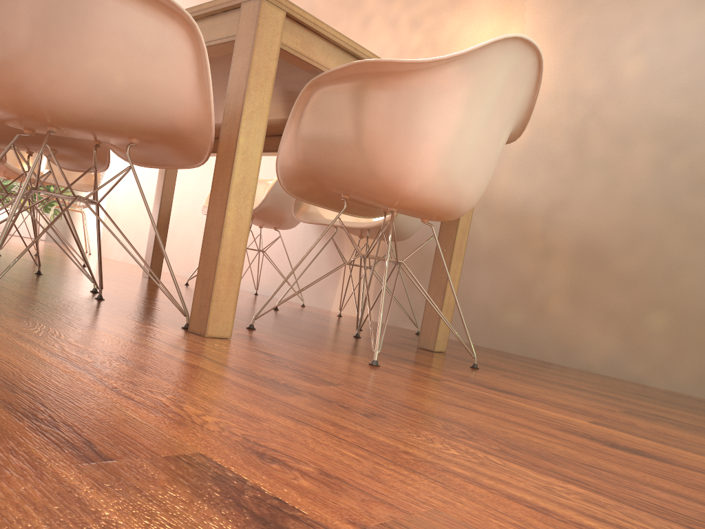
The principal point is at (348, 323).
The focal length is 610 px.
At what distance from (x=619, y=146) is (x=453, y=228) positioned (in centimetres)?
94

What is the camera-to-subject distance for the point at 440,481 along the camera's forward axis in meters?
0.64

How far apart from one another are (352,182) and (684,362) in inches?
59.6

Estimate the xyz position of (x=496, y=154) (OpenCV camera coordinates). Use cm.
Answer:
(41, -47, 168)

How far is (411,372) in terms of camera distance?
148cm

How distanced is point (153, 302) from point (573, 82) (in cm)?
201

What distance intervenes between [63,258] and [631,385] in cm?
341

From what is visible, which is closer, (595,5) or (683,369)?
(683,369)

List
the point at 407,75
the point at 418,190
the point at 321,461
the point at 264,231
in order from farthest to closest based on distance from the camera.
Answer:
the point at 264,231 → the point at 418,190 → the point at 407,75 → the point at 321,461

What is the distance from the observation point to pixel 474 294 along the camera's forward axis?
9.57 feet

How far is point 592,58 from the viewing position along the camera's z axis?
2.61 m

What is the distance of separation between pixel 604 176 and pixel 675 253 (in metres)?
0.44

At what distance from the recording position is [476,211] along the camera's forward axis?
2943 millimetres

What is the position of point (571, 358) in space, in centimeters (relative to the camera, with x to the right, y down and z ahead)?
(95, 15, 258)

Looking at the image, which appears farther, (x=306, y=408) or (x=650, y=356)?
(x=650, y=356)

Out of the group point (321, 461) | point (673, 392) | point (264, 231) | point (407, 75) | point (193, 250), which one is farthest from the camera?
point (193, 250)

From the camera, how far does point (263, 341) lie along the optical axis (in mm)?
1541

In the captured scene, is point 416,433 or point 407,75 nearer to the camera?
point 416,433

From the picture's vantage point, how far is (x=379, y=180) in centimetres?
157

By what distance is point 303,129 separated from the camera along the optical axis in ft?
5.45

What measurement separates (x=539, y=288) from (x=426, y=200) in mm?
1288

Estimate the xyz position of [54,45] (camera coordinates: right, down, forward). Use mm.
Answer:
(-586, -555, 1215)

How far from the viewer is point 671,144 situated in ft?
7.79
